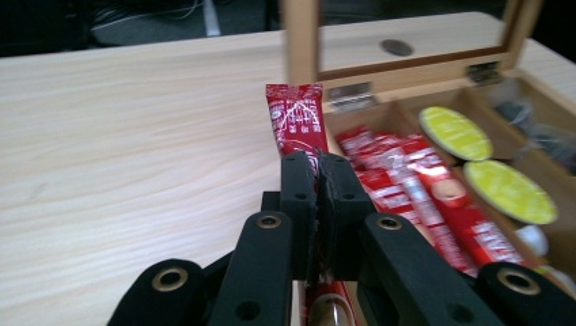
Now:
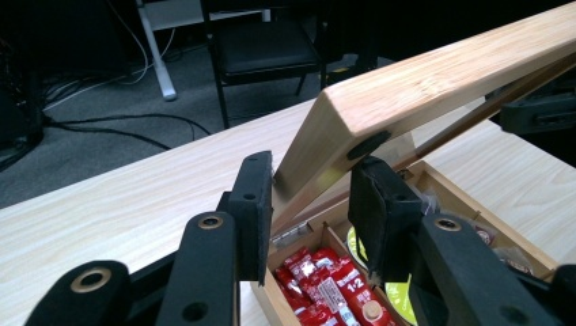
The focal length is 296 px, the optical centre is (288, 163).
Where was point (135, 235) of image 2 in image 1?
[165, 102]
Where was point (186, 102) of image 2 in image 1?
hidden
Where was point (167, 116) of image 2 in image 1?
hidden
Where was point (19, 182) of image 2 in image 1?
hidden
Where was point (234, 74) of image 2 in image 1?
hidden
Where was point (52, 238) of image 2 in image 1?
[80, 89]
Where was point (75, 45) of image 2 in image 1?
out of view
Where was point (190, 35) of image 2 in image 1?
out of view
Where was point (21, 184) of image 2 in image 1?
hidden
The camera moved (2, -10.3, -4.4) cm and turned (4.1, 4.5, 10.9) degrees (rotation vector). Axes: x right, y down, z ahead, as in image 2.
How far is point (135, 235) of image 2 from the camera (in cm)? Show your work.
Same point in image 1: (165, 102)
Lens distortion: small
With the camera's turn undone = (165, 102) rotated by (-4.1, -4.5, -10.9) degrees = (130, 149)
Disparity in y = 149 - 235 = -86 px
Pixels from centre = 149 - 163 = -14 px
Depth = (focal length * move down - pixels from centre * move ahead) / disparity = (296 * (-10.3) - (-14) * (-4.4)) / (-86) = (-3048.8 - 61.6) / (-86) = -3110.4 / (-86) = 36.2 cm
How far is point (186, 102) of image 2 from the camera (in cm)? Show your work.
Same point in image 1: hidden, so can't triangulate
Depth: about 169.2 cm
